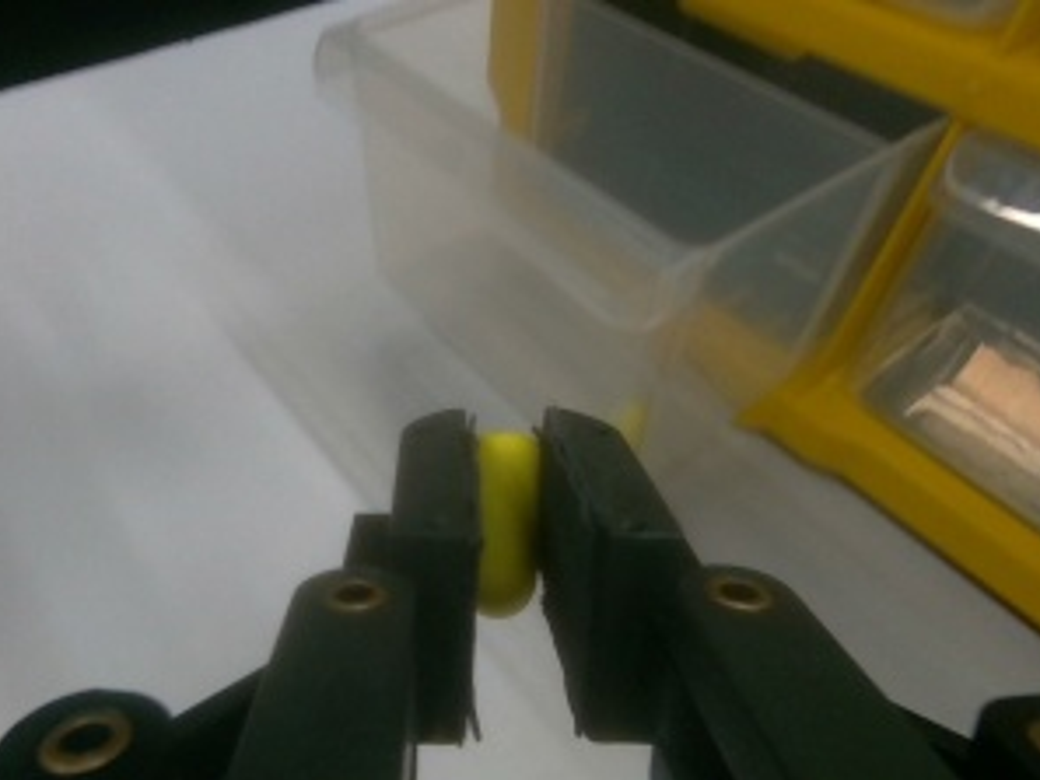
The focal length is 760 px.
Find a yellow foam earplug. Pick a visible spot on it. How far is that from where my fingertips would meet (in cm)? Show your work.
Where the fingertips would meet: at (496, 463), depth ≈ 11.2 cm
Yellow foam earplug: at (505, 445), depth ≈ 9.3 cm
Forward = object depth - fingertip depth = 9.3 - 11.2 = -1.9 cm
Right of the fingertips ≈ 0.0 cm
Down from the fingertips ≈ -0.3 cm
Straight-line distance = sqrt(forward^2 + right^2 + down^2) = sqrt((-1.9)^2 + 0.0^2 + (-0.3)^2) = 1.9 cm
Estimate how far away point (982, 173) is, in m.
0.16
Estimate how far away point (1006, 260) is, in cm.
17.1
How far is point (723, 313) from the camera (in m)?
0.16
